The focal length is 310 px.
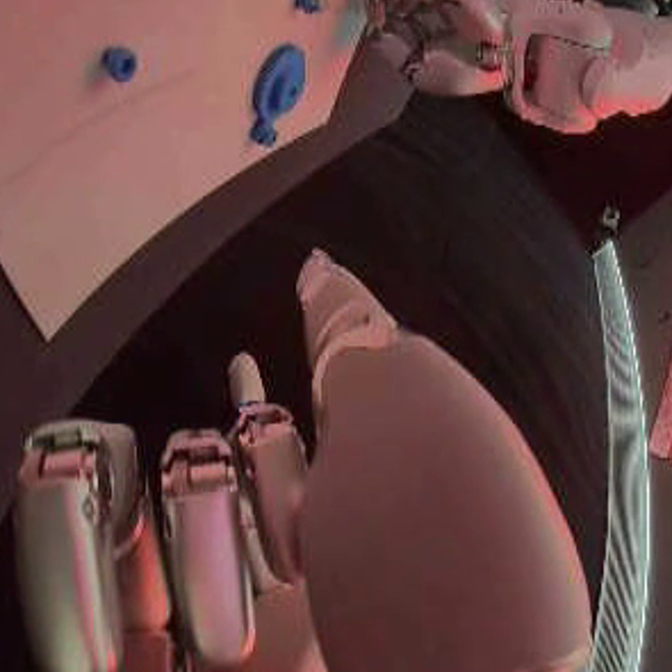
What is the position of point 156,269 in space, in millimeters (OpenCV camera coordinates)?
(-174, -57, 270)

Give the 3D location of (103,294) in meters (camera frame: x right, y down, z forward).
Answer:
(-0.193, -0.035, 0.215)

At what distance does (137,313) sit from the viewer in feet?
0.91

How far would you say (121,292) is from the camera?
0.776ft

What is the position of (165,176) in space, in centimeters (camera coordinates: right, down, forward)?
(-12.8, -10.2, 20.6)

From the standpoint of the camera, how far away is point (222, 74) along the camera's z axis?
0.19 metres

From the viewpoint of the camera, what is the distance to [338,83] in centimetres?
35.6

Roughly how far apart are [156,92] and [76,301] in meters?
0.13

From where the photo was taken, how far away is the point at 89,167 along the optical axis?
0.14m

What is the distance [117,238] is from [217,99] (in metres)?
0.11

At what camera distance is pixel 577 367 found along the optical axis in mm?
1255

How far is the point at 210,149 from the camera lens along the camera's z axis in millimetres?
236

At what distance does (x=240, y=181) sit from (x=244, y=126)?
6.7 centimetres

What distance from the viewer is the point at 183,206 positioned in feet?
0.82

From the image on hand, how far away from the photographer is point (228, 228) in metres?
0.36
